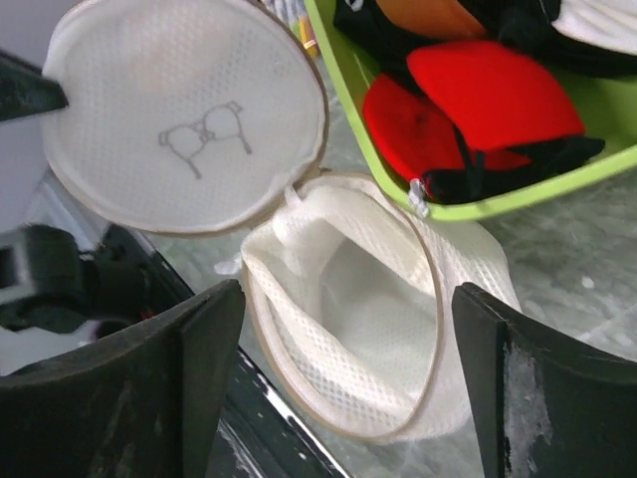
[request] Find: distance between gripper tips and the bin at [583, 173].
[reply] Roughly 14.6 centimetres
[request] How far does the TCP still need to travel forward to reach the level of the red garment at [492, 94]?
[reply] Roughly 11.7 centimetres
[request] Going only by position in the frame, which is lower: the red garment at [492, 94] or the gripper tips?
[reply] The gripper tips
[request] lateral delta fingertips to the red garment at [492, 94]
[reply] Right: 7.1 centimetres
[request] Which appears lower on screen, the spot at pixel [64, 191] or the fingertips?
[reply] The fingertips
